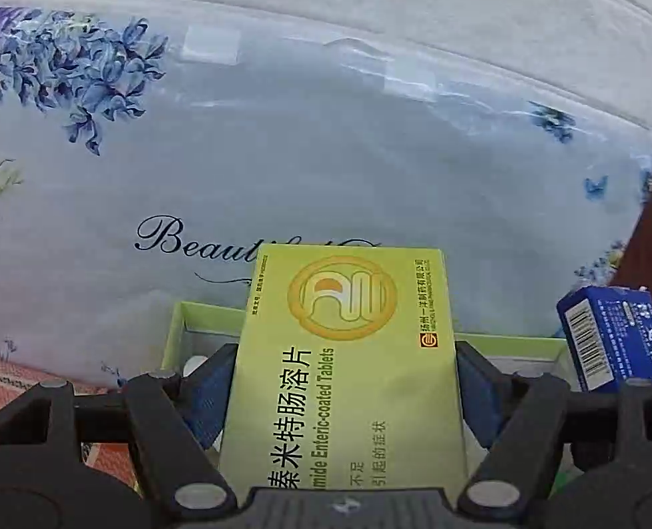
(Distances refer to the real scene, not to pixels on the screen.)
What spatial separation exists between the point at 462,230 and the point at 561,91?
4.33 inches

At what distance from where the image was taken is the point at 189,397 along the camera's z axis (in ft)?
0.36

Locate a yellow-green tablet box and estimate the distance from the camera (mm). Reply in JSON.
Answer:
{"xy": [346, 367], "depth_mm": 137}

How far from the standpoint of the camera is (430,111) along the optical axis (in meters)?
0.25

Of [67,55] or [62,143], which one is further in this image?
[62,143]

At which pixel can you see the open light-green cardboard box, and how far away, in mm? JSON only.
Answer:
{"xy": [193, 323], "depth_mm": 297}

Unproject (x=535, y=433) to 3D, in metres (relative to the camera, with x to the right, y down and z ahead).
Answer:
(0.036, 0.030, 0.077)

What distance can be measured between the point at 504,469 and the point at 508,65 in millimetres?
258

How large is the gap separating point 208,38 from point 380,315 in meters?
0.17

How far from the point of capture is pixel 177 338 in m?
0.28

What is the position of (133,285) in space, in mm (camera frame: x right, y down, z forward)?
(-121, 14, 296)

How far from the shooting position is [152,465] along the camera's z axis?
2.74 inches

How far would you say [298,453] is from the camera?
0.12 meters

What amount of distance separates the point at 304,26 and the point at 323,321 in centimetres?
17.6

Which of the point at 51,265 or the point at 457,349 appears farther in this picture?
the point at 51,265

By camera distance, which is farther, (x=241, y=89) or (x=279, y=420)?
(x=241, y=89)

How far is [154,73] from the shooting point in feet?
0.77

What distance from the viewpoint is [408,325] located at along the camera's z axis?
146 millimetres

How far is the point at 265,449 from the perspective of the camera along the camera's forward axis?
12.2cm
